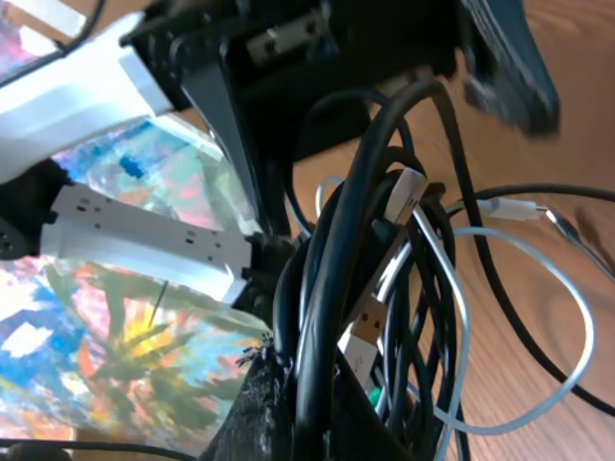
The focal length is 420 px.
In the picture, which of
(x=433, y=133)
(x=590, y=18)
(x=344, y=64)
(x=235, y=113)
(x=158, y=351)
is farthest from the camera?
(x=158, y=351)

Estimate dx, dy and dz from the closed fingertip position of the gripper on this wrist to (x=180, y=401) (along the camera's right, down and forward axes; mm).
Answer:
(-403, 512, 1211)

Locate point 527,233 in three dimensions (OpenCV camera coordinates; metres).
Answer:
(0.203, 0.003, 0.395)

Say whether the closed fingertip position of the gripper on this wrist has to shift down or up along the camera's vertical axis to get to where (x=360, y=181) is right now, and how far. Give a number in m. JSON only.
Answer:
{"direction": "up", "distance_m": 0.045}

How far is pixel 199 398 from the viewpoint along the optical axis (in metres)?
1.324

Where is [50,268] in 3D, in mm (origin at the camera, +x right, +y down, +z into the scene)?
(-644, 94, 1003)

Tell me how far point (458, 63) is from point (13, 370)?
1.358 m

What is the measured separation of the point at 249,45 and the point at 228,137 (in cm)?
5.3

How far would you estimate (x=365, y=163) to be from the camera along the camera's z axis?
92 mm

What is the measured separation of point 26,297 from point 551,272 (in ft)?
3.785

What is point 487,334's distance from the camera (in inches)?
15.06

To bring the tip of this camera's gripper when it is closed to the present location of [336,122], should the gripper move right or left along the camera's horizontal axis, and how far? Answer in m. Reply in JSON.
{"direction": "right", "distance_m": 0.019}

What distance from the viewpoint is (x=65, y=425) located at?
1.240 m

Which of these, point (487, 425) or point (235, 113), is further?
point (487, 425)

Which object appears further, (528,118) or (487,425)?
(487,425)

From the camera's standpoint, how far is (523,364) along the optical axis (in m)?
0.347

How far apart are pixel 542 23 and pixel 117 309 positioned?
3.623 feet

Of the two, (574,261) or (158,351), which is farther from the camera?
(158,351)

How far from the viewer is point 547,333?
343mm

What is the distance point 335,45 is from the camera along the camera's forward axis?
0.189 meters

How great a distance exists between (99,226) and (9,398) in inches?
44.64

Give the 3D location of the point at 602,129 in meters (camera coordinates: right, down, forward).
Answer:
(0.263, -0.090, 0.382)

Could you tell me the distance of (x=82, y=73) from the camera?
25.4 cm

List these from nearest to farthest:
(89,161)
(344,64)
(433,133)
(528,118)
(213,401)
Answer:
(528,118) → (344,64) → (433,133) → (89,161) → (213,401)

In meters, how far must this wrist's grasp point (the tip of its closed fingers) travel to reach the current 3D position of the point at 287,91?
0.144

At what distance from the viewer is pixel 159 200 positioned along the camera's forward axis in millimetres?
986

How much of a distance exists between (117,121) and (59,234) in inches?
5.52
